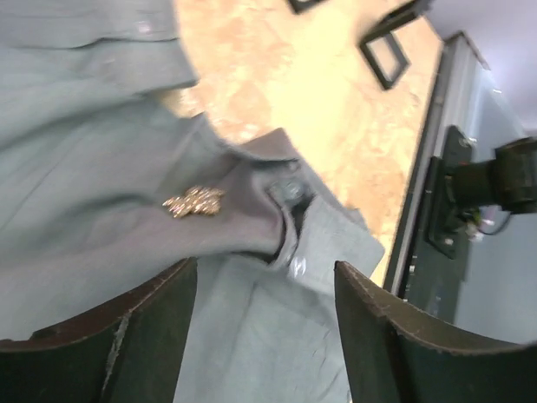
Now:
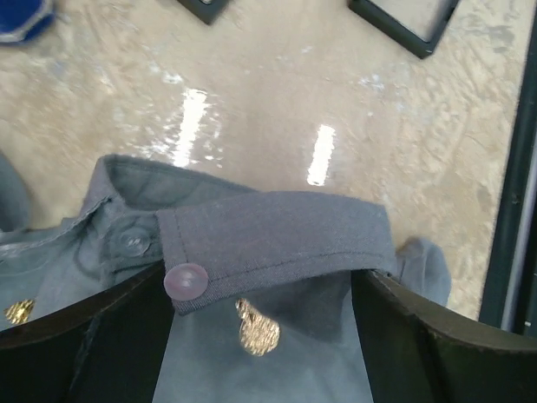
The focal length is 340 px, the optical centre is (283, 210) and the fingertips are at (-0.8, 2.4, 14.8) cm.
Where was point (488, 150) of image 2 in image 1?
[405, 152]
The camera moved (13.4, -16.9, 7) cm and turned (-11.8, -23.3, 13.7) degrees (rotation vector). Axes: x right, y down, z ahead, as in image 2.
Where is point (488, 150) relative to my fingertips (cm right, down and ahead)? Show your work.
Match in image 1: (405, 152)
Lens distortion: small
Corrected for the turn = (405, 152) rotated by (11.8, 23.3, -13.7) degrees = (583, -12)
Disparity in y = -12 - 150 = -162 px
Pixels from centre = -12 - 210 = -222 px
Depth = (focal length * move down - pixels from centre * move ahead) / disparity = (340 * (-16.9) - (-222) * 7) / (-162) = (-5746 - (-1554)) / (-162) = -4192 / (-162) = 25.9 cm
Right of the camera ≈ 15.9 cm
Down from the camera ≈ -4.6 cm
Offset = (right, down, depth) - fingertips = (15.9, -4.6, 25.9) - (-0.8, 2.4, 14.8) = (16.7, -7.0, 11.1) cm
Between the fingers? no
